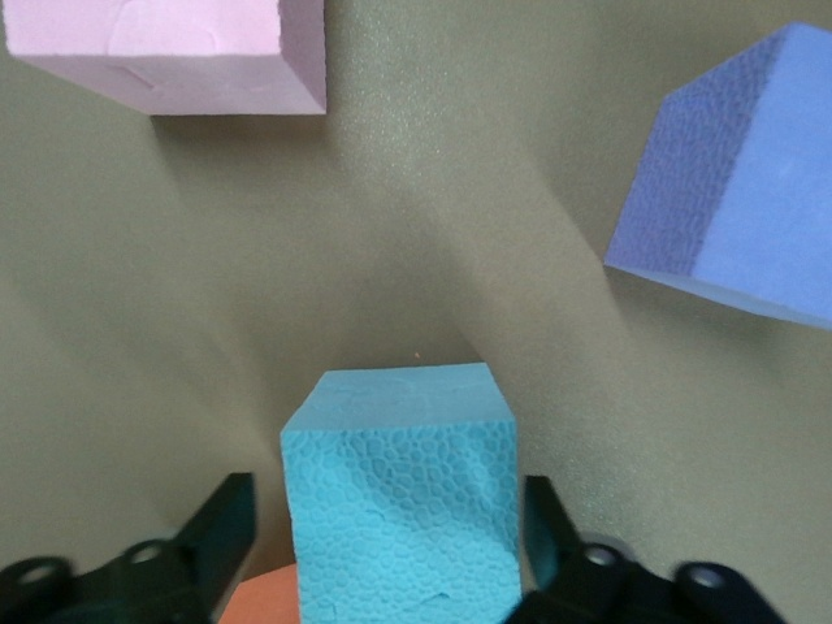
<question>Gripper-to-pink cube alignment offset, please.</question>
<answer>48 millimetres to the left, 126 millimetres up.</answer>
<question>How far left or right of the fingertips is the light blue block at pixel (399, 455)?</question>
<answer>5 millimetres to the right.</answer>
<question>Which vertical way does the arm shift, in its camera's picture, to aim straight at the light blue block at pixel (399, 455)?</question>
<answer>Up.</answer>
